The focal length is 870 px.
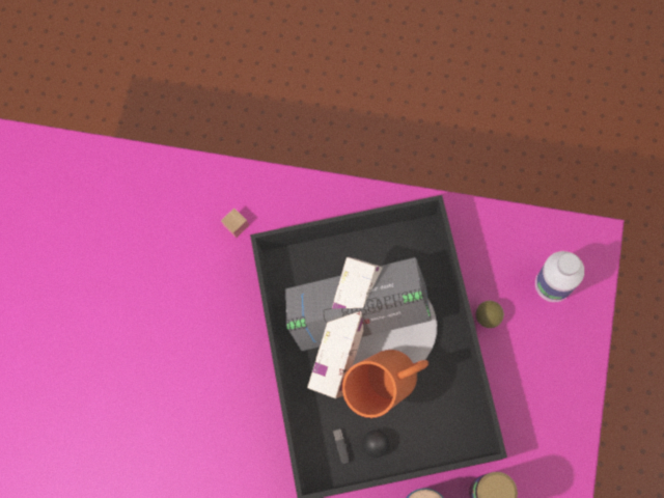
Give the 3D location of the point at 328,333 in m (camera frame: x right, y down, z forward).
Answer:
(-0.005, 0.123, 1.268)

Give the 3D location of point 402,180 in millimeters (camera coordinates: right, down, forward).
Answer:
(173, -170, 2154)

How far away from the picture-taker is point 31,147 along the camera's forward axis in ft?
4.858

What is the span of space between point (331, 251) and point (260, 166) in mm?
189

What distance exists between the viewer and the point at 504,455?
1.220 m

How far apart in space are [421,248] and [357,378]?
246mm

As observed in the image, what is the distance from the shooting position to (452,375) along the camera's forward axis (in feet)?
4.354

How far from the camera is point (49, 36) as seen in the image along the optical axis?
2.328 metres

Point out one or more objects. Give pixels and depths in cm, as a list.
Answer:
- plug [341,447]: 129.4 cm
- cube [234,222]: 139.0 cm
- box [379,311]: 125.7 cm
- mug [377,386]: 131.0 cm

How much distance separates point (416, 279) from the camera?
1.255 m

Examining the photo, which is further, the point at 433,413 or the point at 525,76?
the point at 525,76

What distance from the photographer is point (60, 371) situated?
137.1 centimetres

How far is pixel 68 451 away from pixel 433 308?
597 millimetres

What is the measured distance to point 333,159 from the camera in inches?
85.85

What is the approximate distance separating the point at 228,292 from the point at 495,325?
420 mm

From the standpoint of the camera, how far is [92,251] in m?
1.422

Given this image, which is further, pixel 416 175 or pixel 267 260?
pixel 416 175

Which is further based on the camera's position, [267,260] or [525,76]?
[525,76]
